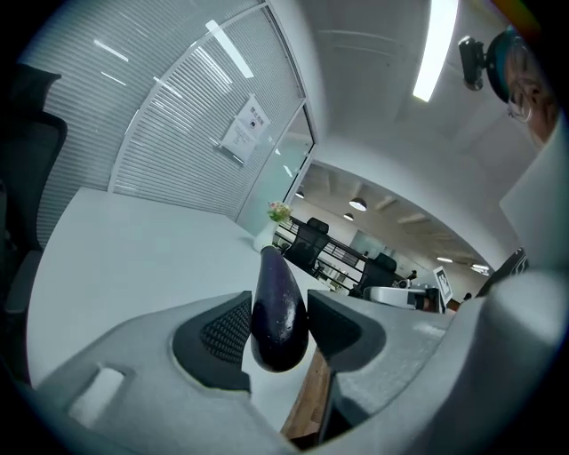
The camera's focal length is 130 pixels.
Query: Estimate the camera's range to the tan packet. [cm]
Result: I can't spot any tan packet.
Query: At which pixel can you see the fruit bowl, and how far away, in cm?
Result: I don't see a fruit bowl.
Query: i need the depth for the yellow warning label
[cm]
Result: The camera can't see the yellow warning label from here.
